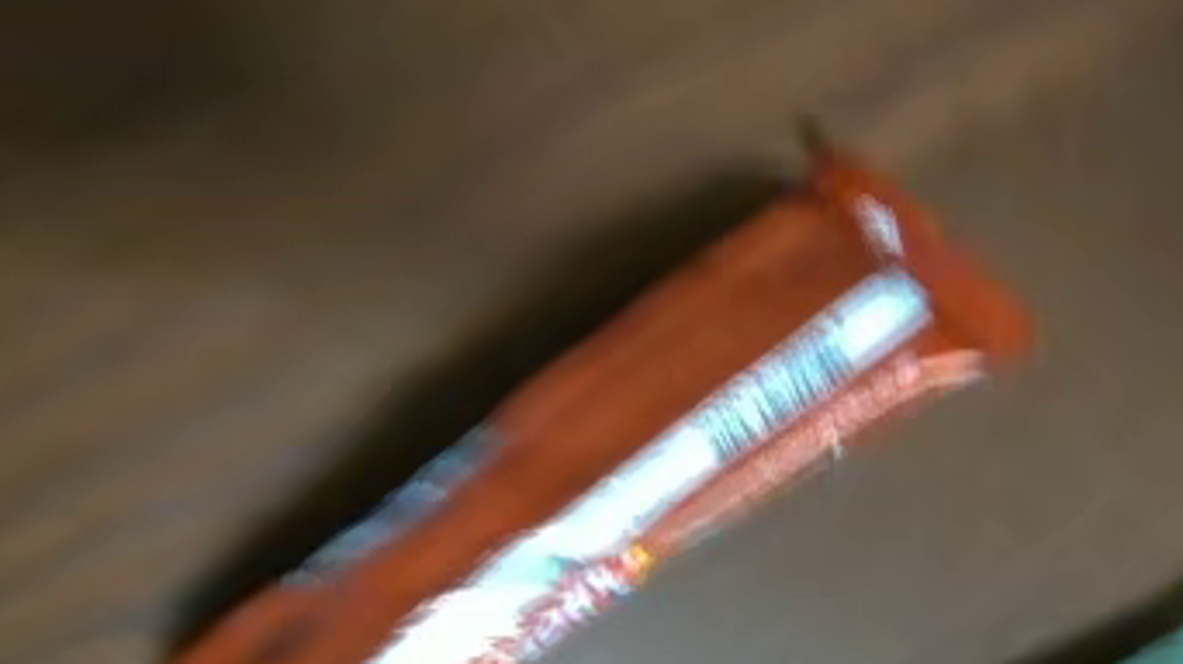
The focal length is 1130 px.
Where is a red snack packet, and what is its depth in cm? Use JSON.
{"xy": [828, 316], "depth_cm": 20.1}
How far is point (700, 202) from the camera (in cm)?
21.7
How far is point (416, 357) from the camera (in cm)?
20.9
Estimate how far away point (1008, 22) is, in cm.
22.8
